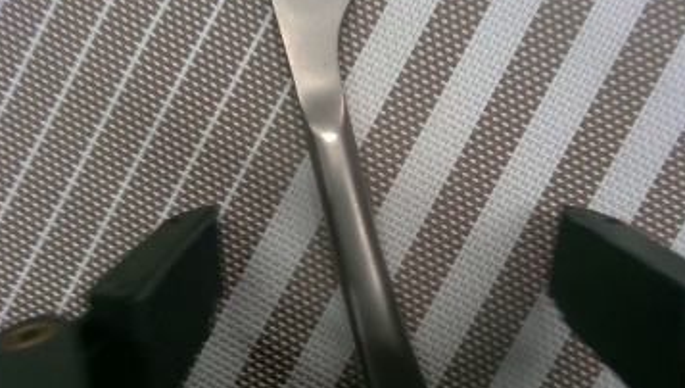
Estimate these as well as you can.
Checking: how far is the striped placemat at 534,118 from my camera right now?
10.3 cm
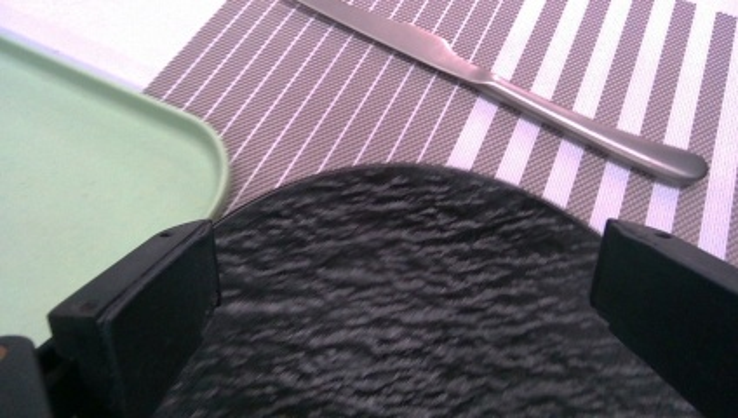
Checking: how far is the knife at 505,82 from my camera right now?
18.7 cm
